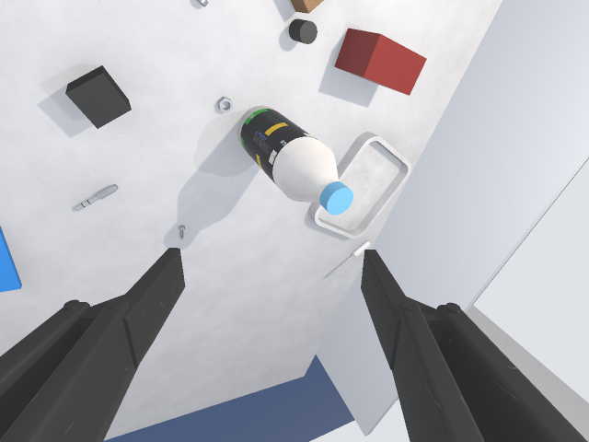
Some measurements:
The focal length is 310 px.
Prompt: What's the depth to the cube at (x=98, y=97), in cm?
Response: 29.4

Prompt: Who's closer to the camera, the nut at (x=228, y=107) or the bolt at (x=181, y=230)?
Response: nut

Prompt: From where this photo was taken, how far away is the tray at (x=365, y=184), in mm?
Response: 592

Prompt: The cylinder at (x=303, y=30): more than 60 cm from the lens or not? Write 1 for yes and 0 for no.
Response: 0

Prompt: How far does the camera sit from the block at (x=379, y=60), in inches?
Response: 15.0

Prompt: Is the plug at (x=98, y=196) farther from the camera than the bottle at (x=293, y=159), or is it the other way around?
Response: plug

